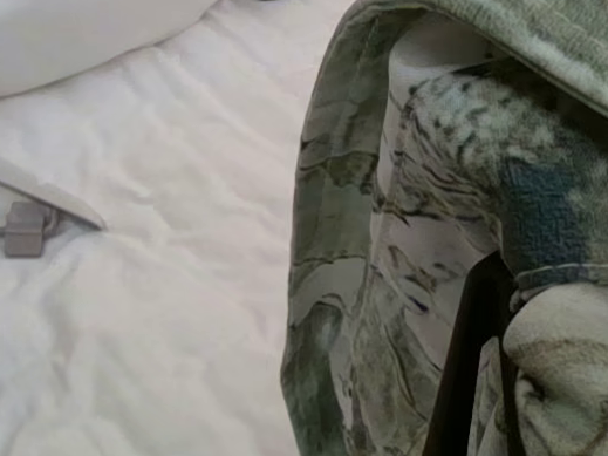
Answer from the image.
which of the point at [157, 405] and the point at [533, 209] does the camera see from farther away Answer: the point at [157, 405]
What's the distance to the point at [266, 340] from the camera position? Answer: approx. 0.618m
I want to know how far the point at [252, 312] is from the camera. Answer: approx. 0.637m
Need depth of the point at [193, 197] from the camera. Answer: approx. 0.728m
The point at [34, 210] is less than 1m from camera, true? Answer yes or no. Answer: yes
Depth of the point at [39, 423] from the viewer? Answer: approx. 0.576m
